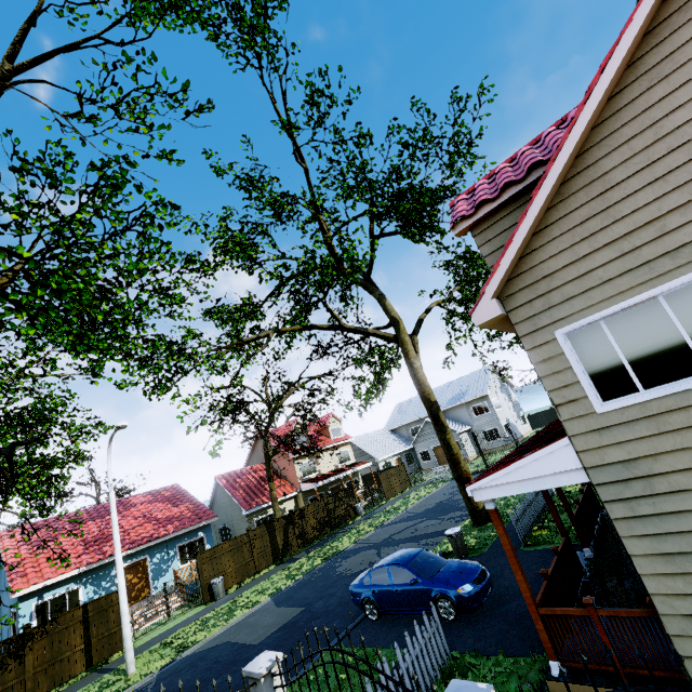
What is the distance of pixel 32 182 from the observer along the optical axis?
24.0ft

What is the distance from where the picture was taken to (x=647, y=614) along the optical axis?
499cm

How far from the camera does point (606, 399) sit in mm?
5262

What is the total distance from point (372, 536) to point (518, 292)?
19.7 meters

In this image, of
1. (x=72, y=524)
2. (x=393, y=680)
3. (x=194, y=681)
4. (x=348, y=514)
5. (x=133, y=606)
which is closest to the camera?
(x=393, y=680)

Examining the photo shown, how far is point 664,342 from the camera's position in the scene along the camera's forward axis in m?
4.86

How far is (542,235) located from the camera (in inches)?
229

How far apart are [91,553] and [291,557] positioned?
1143 cm

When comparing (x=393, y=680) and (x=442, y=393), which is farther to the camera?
(x=442, y=393)

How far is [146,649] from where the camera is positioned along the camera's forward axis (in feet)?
48.3

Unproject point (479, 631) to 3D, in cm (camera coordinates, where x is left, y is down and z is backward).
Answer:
(-318, 682, -825)

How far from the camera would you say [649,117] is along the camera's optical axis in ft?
16.3

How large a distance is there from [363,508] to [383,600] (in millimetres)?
19641

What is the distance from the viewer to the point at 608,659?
5633mm

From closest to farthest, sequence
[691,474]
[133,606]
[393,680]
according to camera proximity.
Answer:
1. [393,680]
2. [691,474]
3. [133,606]

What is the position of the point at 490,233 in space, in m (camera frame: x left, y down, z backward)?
(-2.85, -2.23, -6.82)

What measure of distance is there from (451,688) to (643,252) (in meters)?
5.89

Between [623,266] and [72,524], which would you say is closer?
[623,266]

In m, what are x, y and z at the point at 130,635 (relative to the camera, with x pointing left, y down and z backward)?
(8.27, 11.08, -13.26)

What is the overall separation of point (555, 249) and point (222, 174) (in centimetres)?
1912

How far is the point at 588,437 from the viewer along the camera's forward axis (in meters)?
5.35

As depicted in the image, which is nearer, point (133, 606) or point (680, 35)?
point (680, 35)

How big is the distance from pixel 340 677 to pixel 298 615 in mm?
5382
